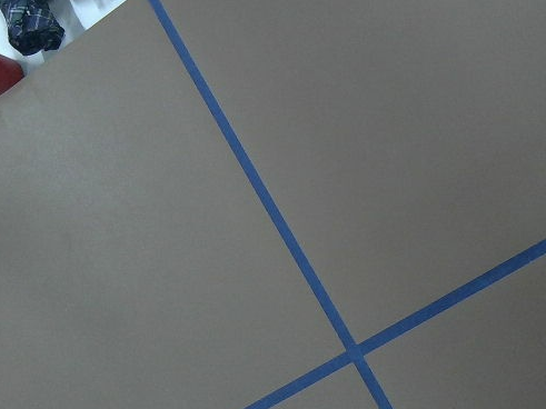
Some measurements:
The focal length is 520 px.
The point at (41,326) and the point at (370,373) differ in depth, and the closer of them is the point at (370,373).
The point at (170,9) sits 50 centimeters from the camera.
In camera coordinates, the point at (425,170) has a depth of 43 centimeters.
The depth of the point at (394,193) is 43 centimeters.
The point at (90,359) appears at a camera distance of 51 centimeters.
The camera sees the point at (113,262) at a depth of 51 centimeters.
